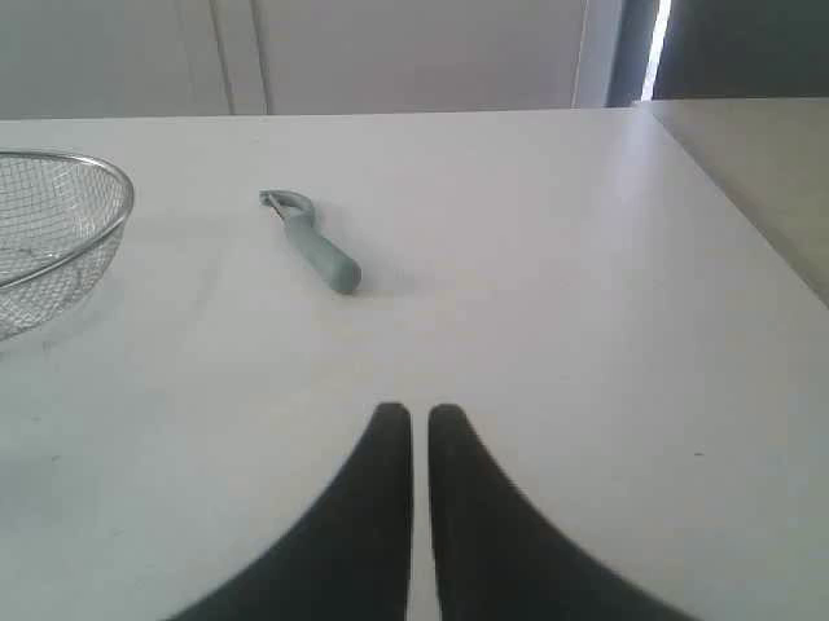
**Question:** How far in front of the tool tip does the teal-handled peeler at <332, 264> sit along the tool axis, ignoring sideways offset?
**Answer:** Something like 30.4 cm.

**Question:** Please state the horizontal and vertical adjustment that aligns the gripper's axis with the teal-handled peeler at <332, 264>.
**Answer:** Go 5.2 cm to the left and 6.3 cm down.

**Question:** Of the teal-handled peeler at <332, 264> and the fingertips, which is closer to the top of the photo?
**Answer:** The teal-handled peeler at <332, 264> is nearer the top of the photo than the fingertips.

